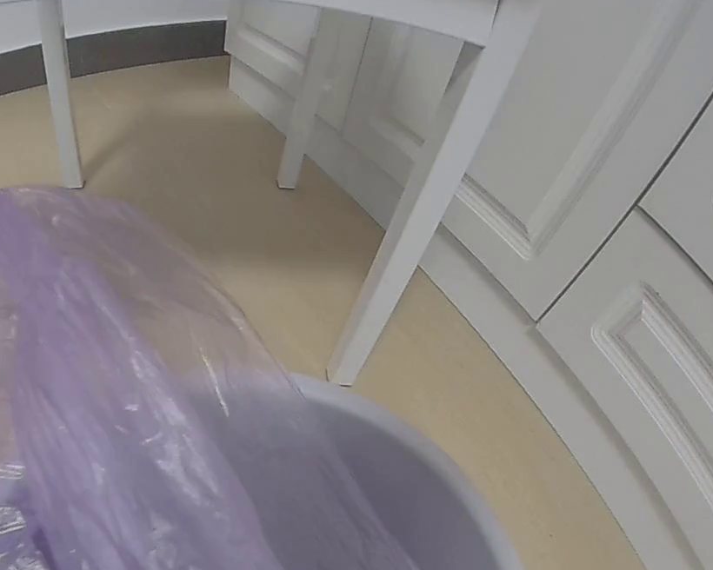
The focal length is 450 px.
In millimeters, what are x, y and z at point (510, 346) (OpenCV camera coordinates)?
(199, 71, 585)

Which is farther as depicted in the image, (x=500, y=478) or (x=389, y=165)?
(x=389, y=165)

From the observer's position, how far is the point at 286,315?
54.4cm

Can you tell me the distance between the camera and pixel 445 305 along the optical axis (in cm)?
64.8

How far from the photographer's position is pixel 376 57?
62.8 centimetres

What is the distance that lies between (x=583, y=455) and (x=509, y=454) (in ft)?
0.34

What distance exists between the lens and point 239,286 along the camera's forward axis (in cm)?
55.8

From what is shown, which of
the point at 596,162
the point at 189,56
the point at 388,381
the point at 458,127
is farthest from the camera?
the point at 189,56

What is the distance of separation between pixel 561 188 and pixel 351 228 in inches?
12.43

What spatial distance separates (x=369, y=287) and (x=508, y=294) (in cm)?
23.5

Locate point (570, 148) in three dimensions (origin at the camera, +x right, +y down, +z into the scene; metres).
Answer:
(0.217, -0.144, 0.464)

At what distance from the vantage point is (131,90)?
2.937 feet

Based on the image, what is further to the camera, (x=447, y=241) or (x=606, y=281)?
(x=447, y=241)

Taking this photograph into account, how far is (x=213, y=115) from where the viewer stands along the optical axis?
0.87 m

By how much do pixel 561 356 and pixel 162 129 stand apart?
2.441 ft

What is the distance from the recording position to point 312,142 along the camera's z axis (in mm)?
803

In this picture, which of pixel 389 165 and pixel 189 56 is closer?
pixel 389 165

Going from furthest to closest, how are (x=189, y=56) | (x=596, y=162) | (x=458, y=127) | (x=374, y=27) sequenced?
(x=189, y=56) > (x=374, y=27) > (x=596, y=162) > (x=458, y=127)

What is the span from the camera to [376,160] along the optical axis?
0.69m

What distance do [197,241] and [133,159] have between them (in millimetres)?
243

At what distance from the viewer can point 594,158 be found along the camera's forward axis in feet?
1.47

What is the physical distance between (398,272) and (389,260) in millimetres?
15

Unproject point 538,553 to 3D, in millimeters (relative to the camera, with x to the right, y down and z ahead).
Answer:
(210, 266, 422)
